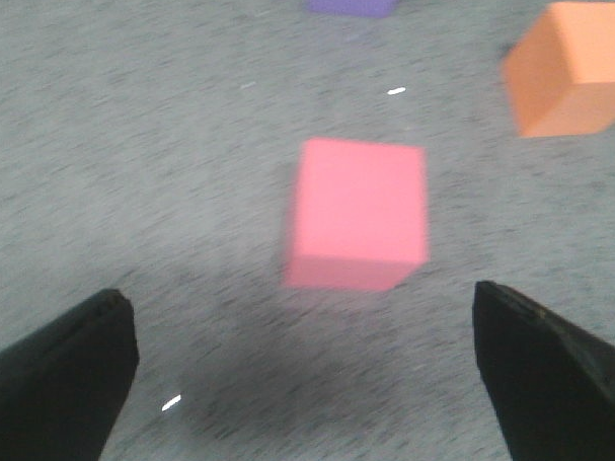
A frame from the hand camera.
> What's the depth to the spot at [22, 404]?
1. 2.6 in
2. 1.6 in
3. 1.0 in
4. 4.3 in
1. 2.6 in
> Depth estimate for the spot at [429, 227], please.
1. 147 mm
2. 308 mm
2. 308 mm
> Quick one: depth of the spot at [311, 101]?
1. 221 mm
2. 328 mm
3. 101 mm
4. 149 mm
2. 328 mm
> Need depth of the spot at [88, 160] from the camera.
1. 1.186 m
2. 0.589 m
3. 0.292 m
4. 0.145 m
3. 0.292 m
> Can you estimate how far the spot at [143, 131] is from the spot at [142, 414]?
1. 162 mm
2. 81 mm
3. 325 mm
1. 162 mm
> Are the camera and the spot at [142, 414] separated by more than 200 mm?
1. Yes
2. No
1. Yes
